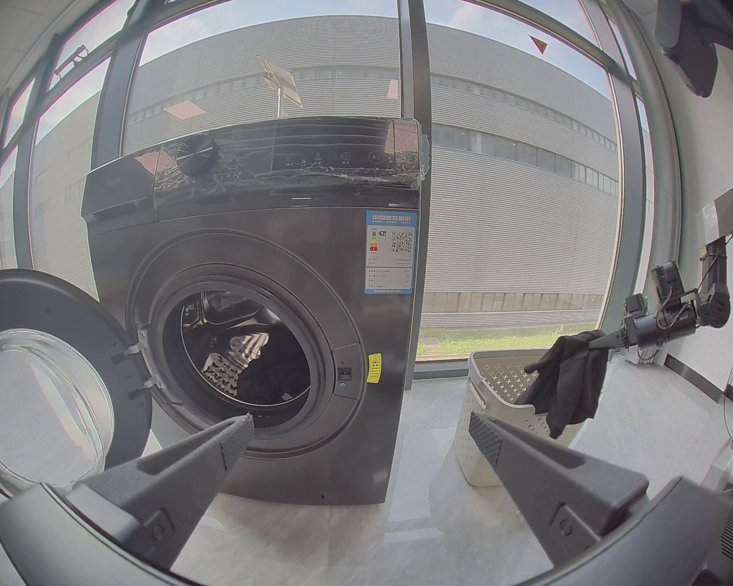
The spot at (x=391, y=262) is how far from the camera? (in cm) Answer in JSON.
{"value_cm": 31.0}

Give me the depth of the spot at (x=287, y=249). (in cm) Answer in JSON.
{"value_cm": 29.5}

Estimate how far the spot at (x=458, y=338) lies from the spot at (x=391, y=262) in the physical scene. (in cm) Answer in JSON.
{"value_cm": 93.0}

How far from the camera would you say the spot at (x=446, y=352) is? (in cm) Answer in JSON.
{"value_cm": 111.0}

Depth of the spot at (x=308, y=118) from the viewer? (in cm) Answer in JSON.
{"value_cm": 25.4}

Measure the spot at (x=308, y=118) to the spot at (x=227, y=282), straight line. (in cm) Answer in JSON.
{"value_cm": 25.3}

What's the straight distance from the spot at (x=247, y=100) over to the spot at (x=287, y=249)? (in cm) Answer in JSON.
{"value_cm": 96.6}

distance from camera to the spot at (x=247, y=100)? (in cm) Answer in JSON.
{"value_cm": 73.7}

